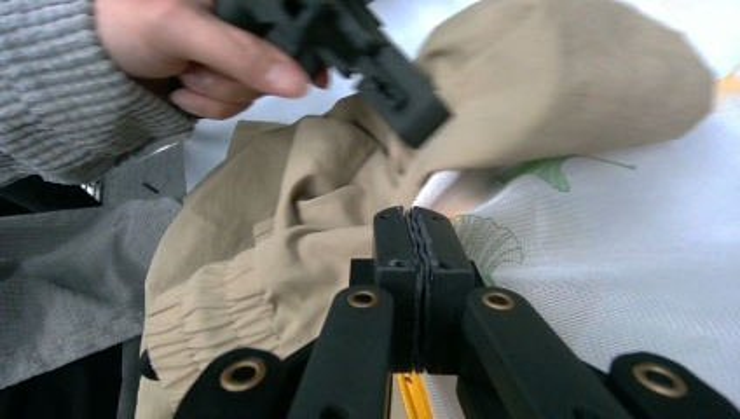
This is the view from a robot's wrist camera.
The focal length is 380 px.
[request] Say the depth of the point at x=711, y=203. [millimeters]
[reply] about 207 mm
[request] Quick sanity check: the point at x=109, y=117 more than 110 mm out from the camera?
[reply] yes
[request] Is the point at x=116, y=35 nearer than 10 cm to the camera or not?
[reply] no
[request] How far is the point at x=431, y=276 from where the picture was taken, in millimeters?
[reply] about 79 mm
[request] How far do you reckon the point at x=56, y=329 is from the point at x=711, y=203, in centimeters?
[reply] about 49.6 cm
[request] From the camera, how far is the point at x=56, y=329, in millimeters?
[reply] about 336 mm
